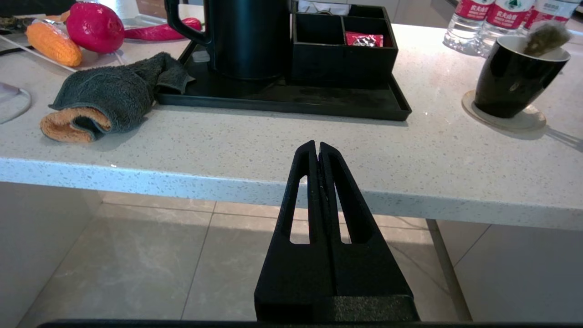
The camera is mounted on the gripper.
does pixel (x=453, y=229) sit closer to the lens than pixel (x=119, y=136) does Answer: No
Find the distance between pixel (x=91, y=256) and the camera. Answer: 119.1cm
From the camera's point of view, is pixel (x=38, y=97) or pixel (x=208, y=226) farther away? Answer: Pixel (x=208, y=226)
